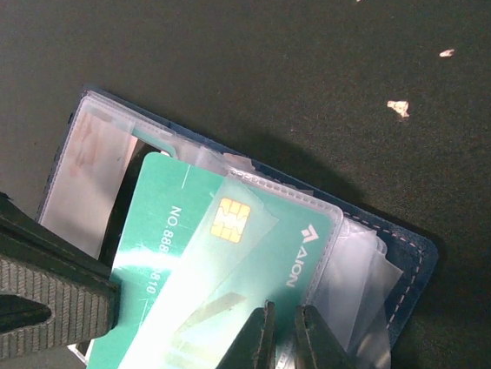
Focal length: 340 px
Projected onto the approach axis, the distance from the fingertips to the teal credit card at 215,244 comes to 1 centimetre.
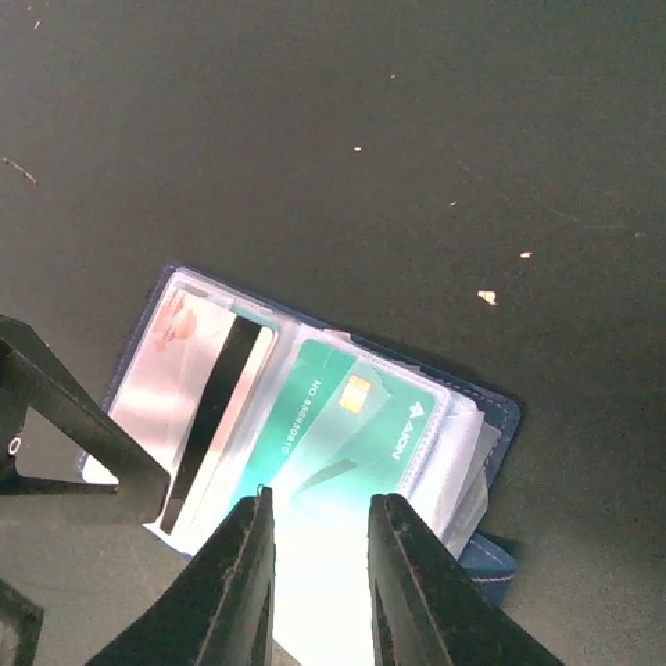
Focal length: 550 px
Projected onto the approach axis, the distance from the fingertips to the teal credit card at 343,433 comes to 7 centimetres.
